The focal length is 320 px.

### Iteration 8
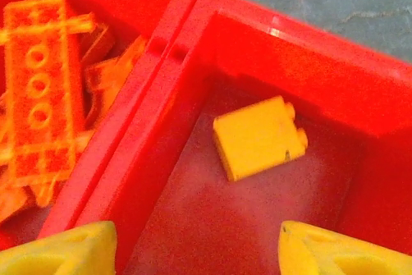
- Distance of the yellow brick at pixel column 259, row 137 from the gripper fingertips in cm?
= 8.1

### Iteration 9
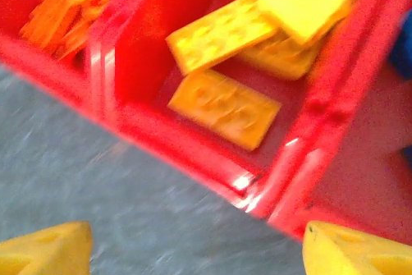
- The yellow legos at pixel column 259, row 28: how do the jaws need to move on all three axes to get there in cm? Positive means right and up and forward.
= (4.0, 3.3, 14.0)
